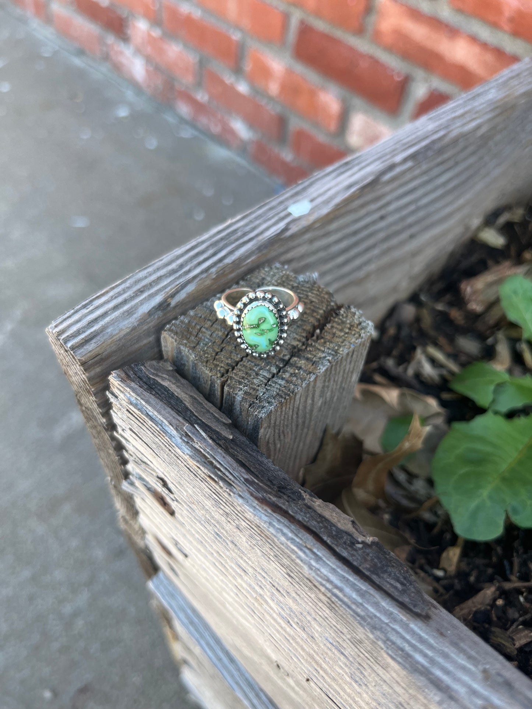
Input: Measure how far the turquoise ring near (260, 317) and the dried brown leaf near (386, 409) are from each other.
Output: Roughly 112 mm
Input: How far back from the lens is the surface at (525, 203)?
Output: Roughly 369 mm
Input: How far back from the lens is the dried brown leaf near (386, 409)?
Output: Roughly 320 mm
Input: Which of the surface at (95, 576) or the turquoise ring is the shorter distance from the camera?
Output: The turquoise ring
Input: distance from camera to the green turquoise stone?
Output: Roughly 224 mm
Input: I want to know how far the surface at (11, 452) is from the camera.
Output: Roughly 470 mm
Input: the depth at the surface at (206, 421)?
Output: Roughly 222 mm
